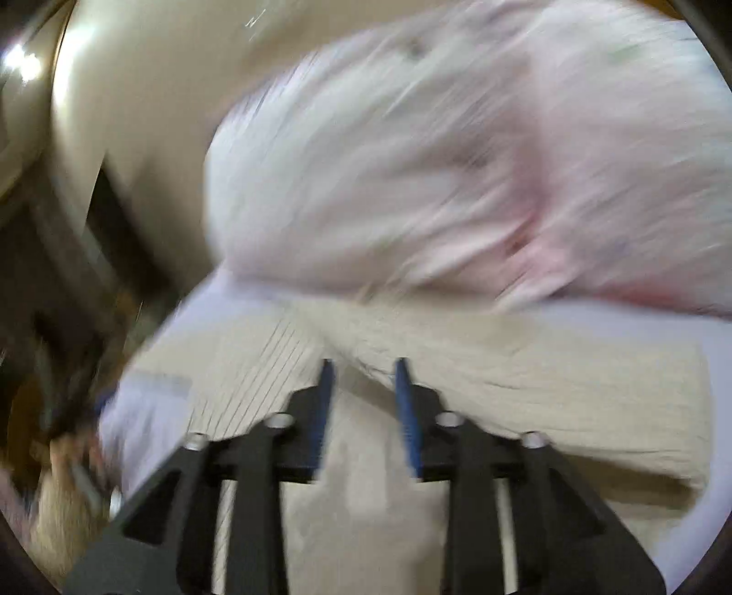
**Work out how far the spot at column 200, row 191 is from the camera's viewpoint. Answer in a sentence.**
From where the picture was taken, the spot at column 200, row 191 is about 0.655m away.

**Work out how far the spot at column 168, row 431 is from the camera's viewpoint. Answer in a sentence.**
From where the picture was taken, the spot at column 168, row 431 is about 0.285m away.

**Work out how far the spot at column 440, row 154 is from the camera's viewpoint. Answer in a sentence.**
From where the picture was taken, the spot at column 440, row 154 is about 0.248m away.

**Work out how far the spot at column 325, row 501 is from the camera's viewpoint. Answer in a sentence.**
From where the picture was taken, the spot at column 325, row 501 is about 0.183m away.

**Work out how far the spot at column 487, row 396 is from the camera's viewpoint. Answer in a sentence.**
From where the picture was taken, the spot at column 487, row 396 is about 0.204m away.

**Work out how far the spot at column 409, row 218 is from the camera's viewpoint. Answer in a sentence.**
From where the picture was taken, the spot at column 409, row 218 is about 0.286m away.

